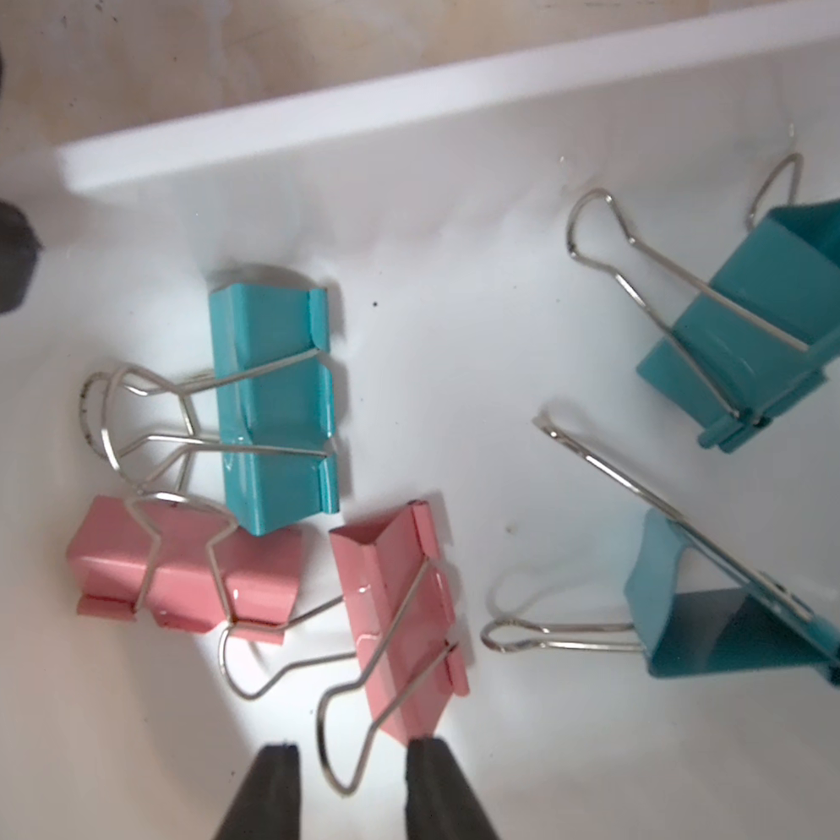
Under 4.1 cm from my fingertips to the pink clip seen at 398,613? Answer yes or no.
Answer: No
